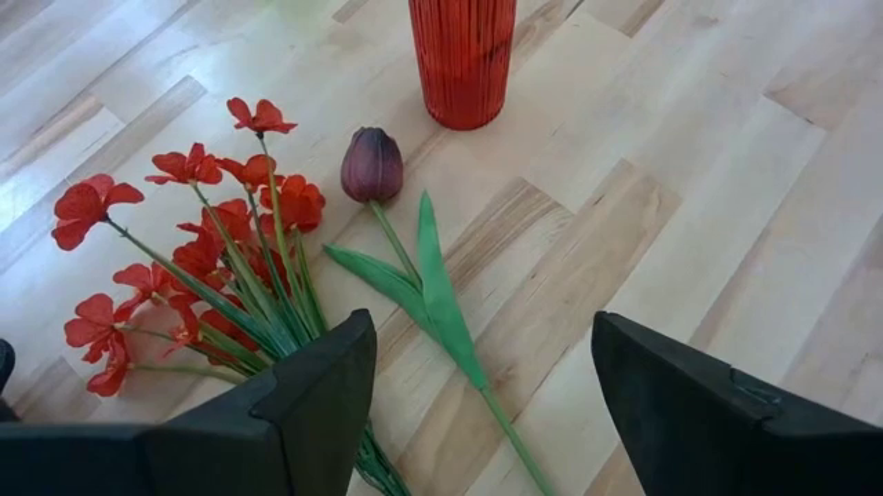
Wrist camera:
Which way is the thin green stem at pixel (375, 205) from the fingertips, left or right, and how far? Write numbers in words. Left: five centimetres.
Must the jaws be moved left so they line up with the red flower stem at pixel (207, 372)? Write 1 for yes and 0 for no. 1
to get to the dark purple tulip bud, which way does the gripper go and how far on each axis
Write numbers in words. Left: five centimetres, then up: one centimetre, then forward: fifteen centimetres.
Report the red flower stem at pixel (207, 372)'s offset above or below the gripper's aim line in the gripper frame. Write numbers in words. Down: nine centimetres.
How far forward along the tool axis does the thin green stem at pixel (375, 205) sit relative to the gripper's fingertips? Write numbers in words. Fifteen centimetres.
